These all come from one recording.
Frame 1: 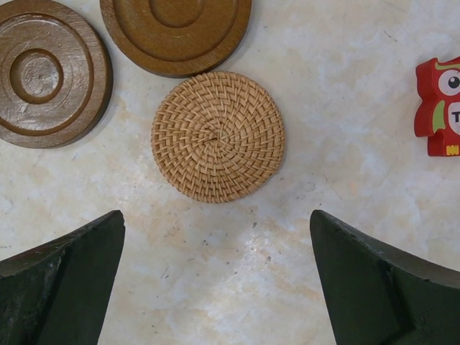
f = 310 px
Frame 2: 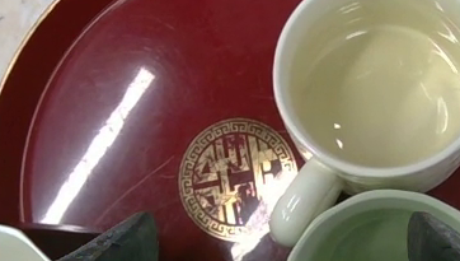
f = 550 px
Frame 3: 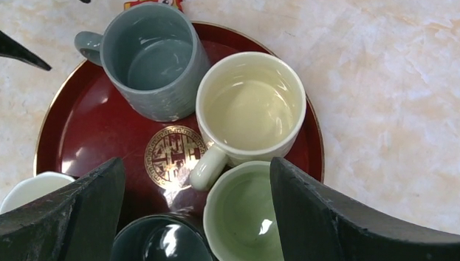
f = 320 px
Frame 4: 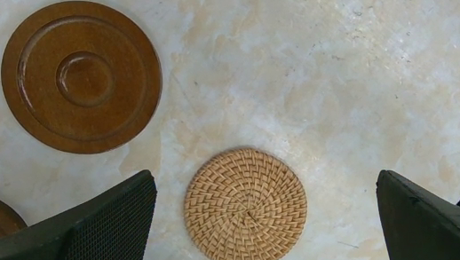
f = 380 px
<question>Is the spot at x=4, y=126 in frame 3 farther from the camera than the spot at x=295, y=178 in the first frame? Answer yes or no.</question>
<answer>yes</answer>
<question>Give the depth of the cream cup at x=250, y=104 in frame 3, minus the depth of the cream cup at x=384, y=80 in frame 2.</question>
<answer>0.046 m</answer>
